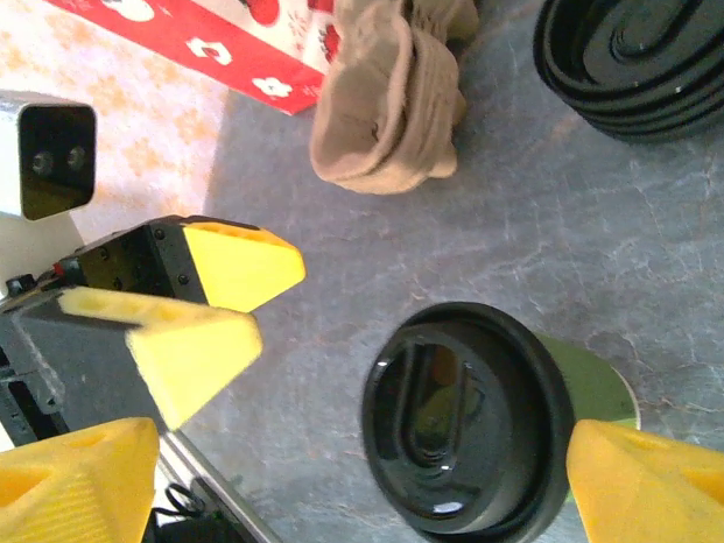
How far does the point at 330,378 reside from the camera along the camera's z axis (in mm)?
403

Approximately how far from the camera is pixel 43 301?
0.465 feet

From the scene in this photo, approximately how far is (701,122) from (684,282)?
7.2 cm

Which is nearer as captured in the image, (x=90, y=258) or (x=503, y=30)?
(x=90, y=258)

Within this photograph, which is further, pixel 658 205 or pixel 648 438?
pixel 658 205

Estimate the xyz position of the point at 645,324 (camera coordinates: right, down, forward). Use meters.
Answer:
(0.140, 0.026, 0.222)

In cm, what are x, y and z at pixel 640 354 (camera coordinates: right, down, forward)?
(13.7, 4.1, 22.1)

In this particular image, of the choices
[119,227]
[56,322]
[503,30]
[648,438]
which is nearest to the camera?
[648,438]

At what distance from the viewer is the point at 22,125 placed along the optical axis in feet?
0.502

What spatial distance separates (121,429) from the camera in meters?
0.083

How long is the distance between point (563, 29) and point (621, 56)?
0.031 meters

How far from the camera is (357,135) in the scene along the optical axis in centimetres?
34.6

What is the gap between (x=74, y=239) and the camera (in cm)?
21.1

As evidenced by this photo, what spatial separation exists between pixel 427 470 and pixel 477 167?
222 millimetres

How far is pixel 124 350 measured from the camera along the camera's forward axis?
13.3cm

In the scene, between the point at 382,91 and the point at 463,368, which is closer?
the point at 463,368

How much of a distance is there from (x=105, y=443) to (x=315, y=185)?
1.367 feet

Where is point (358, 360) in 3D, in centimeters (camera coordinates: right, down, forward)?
(-0.3, 7.4, 37.8)

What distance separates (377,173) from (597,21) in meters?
0.140

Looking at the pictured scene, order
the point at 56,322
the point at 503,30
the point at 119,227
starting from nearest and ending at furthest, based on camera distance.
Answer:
1. the point at 56,322
2. the point at 503,30
3. the point at 119,227

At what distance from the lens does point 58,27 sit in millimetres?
622

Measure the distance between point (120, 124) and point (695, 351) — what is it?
2.446 ft

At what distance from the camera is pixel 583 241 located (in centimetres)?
25.2
